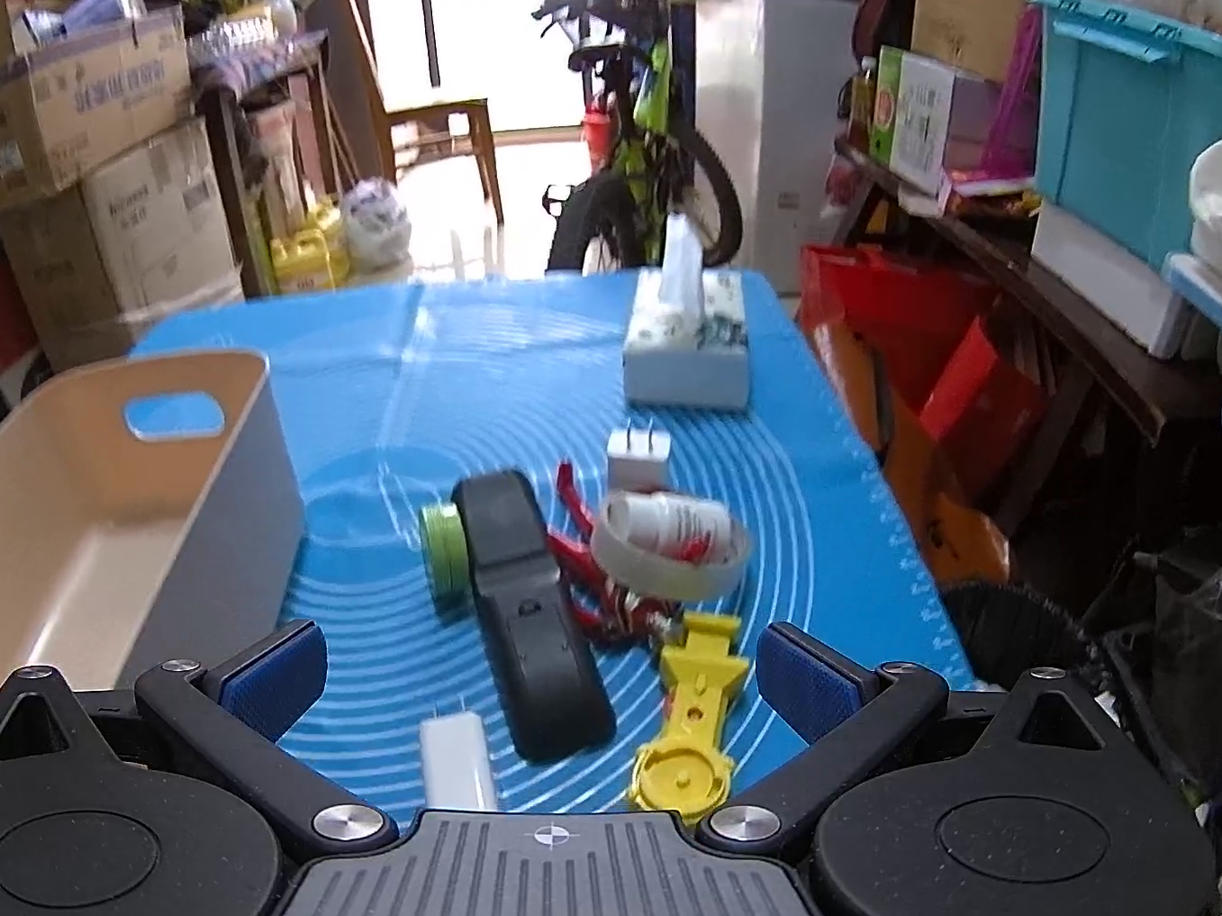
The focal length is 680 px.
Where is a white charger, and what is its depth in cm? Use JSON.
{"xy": [637, 456], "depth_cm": 38.2}
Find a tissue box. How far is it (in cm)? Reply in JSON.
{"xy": [667, 367], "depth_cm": 47.0}
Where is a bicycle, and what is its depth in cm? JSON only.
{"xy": [656, 167], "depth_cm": 103.7}
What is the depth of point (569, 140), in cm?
294.8
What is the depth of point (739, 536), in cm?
35.8
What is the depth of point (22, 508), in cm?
34.0
